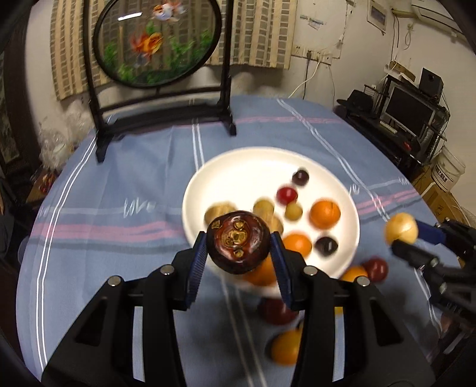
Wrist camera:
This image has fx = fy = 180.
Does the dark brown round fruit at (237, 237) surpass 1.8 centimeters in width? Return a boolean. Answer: True
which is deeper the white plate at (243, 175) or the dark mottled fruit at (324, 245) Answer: The white plate
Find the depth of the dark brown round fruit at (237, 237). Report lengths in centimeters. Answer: Roughly 11 centimeters
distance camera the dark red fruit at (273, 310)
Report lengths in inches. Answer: Roughly 6 inches
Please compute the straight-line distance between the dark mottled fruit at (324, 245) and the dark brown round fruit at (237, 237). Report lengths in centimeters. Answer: Roughly 15 centimeters
